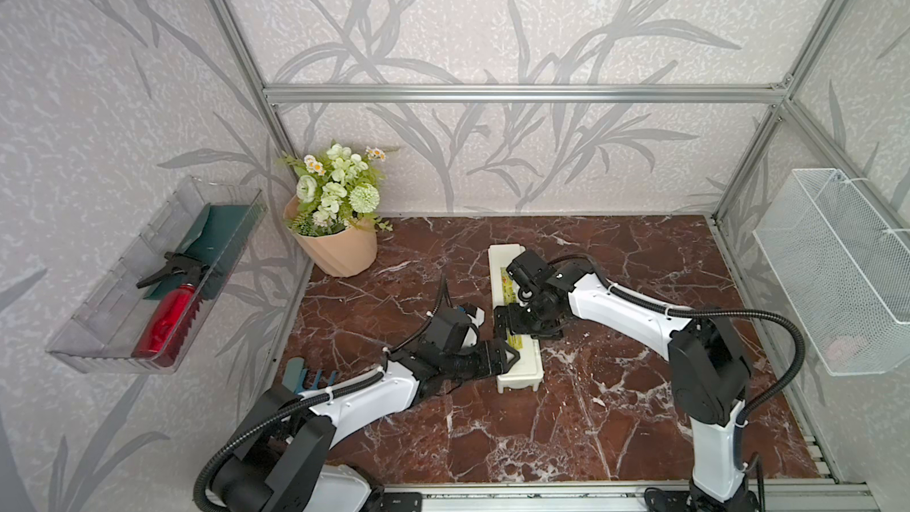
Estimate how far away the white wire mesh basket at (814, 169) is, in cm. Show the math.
Actual size ~ 9.3 cm
Edge pixels: (790, 170), (837, 168)
Apparent size = sqrt((837 - 790)**2 + (170 - 168)**2) = 47 px
Focal length ~ 420 px
Distance from the camera = focal length * actual size / apparent size = 420 * 9.3 / 47 = 83.1 cm
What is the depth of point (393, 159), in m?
1.12
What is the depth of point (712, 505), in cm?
65.1
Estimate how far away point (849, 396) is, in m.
0.82
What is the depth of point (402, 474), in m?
0.80
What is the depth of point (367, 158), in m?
0.90
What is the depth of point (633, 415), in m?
0.87
